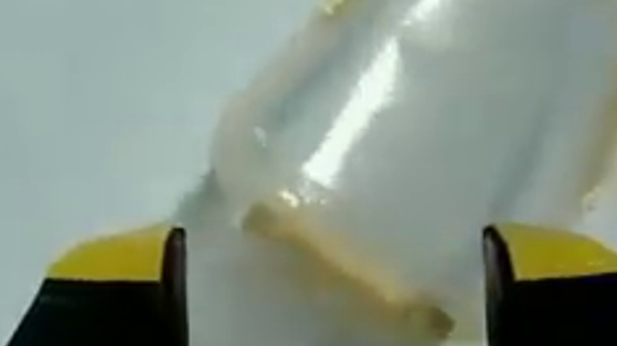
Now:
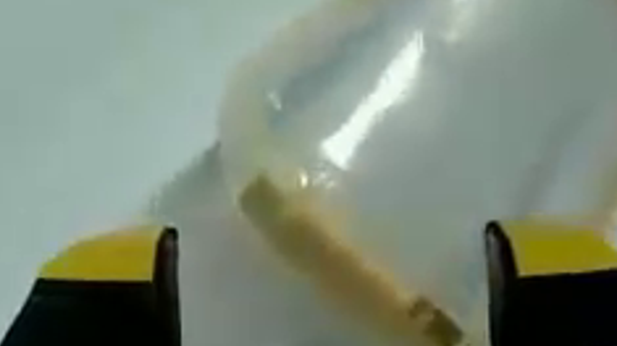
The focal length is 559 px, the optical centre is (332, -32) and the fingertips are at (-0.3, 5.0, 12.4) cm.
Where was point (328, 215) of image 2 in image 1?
[321, 231]
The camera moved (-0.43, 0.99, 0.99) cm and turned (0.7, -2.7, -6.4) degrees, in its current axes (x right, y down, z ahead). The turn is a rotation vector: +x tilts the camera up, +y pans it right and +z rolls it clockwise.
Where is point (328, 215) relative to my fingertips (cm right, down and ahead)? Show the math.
Match in image 1: (321, 231)
Lens distortion: too large to triangulate
Depth ≈ 12.9 cm
Right of the camera ≈ -0.1 cm
Down from the camera ≈ 6.1 cm
Offset = (right, down, depth) - fingertips = (-0.1, 6.1, 12.9) - (-0.3, 5.0, 12.4) = (0.2, 1.1, 0.5) cm
Would the fingertips close on that exact spot? maybe
